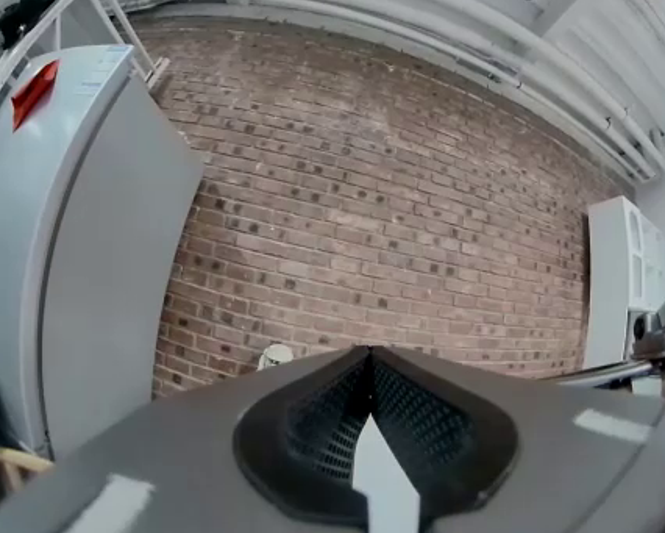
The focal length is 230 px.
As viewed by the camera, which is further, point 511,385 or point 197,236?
point 197,236

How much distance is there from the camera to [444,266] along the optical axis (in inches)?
35.60

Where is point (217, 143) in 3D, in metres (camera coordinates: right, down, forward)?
(-0.485, -0.490, 0.861)

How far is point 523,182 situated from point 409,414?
1417mm

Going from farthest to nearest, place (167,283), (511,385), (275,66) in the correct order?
(275,66), (167,283), (511,385)

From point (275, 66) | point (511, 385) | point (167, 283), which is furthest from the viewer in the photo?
point (275, 66)

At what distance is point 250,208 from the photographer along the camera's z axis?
2.819 ft

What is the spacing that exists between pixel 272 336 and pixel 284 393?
82.1cm

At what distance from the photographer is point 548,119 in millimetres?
1020

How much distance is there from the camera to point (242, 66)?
2.898 feet

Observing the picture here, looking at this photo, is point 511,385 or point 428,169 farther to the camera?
point 428,169

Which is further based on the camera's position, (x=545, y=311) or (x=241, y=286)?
(x=545, y=311)

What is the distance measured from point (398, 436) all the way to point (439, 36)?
1.480 m

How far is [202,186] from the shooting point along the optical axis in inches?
33.43

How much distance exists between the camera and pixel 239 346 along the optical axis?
2.732 ft

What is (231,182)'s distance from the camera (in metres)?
0.859

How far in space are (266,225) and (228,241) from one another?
0.150m

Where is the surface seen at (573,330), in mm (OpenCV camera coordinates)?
(1360, 425, 950)

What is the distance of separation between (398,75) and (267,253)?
108.1cm

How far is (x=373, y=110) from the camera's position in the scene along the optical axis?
919 mm

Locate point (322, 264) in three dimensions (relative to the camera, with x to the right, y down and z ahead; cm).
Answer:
(-3.7, -0.5, 86.9)

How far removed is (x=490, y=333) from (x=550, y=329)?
0.436 meters

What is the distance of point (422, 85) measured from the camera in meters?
0.952
